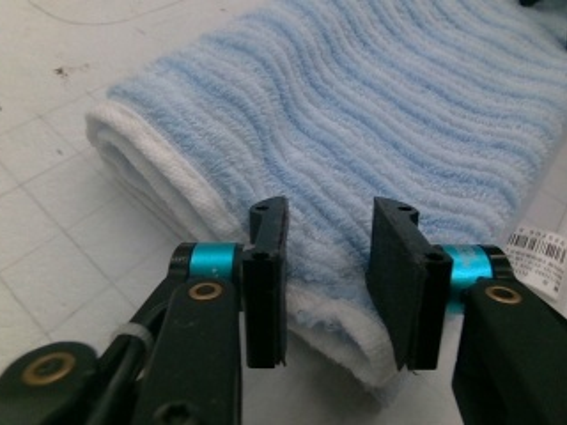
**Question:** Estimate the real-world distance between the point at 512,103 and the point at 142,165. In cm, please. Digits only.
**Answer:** 15.2

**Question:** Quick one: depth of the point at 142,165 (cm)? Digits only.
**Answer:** 11.9

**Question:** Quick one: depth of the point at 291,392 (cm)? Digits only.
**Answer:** 10.0

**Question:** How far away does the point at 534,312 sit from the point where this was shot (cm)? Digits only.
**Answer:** 6.2

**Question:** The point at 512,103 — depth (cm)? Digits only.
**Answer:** 16.3

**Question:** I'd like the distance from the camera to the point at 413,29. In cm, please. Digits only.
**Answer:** 18.5

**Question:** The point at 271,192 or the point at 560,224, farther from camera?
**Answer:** point at 560,224

